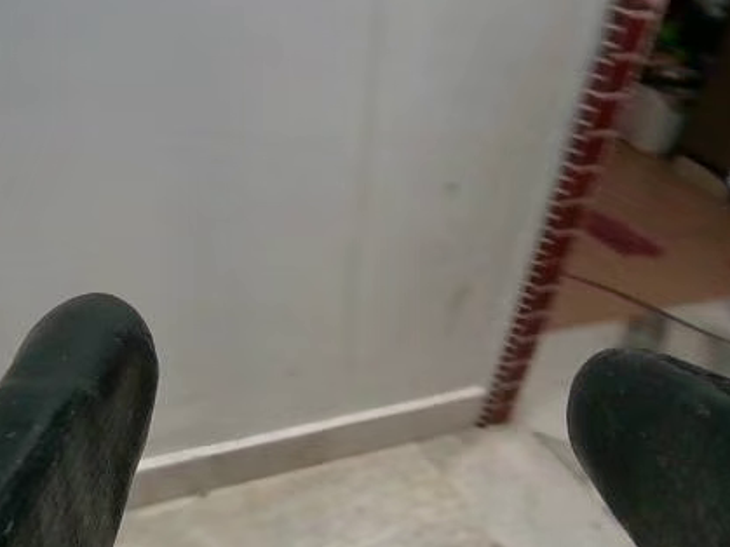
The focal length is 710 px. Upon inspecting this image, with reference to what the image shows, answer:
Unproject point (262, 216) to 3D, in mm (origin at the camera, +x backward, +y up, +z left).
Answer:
(-846, 67, 123)

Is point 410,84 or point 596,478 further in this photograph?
point 410,84

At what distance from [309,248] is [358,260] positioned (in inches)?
2.97

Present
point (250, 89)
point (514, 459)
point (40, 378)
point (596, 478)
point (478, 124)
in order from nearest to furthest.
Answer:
point (40, 378), point (596, 478), point (250, 89), point (478, 124), point (514, 459)

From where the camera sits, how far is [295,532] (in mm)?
995

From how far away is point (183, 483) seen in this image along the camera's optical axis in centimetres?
99.5

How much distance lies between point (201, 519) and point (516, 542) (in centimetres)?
46.7

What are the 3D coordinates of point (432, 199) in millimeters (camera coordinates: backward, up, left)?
(-938, 95, -87)

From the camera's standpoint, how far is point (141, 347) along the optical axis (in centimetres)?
9.6

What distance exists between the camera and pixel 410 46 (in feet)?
2.716

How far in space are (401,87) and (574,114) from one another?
0.256 metres

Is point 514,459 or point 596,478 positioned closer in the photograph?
point 596,478

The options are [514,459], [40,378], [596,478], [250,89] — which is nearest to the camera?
[40,378]

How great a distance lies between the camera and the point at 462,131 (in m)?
0.906

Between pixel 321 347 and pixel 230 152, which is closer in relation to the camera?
pixel 230 152

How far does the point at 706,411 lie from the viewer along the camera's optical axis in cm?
8.1

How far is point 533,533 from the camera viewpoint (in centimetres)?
106.5

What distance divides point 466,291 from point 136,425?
0.981 m

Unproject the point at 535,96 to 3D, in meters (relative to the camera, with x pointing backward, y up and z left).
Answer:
(-0.929, 0.223, -0.215)

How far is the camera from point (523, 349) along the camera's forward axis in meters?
1.160

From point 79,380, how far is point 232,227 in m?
0.774

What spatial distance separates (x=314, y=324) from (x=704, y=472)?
89.0 centimetres

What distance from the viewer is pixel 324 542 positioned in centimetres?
99.1
